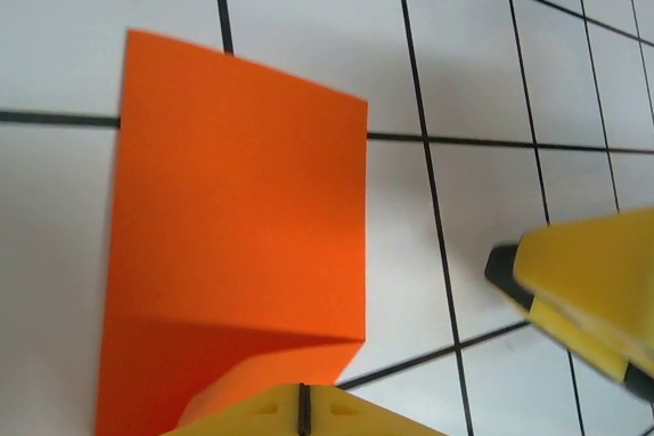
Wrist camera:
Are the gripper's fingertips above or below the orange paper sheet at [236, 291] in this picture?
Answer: Below.
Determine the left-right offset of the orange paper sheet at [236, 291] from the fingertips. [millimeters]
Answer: Left: 23 millimeters.
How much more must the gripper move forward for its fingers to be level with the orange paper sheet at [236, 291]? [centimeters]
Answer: 6.1 centimeters.
